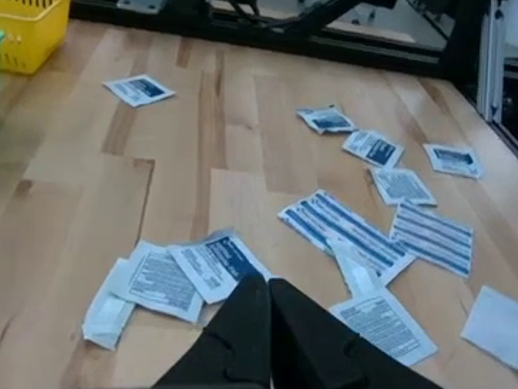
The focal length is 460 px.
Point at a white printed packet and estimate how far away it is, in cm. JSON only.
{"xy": [366, 143], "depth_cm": 43.6}
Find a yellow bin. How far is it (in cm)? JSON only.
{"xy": [19, 4], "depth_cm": 48.2}
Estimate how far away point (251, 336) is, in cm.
7.4
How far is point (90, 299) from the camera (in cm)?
25.1
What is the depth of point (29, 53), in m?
0.41
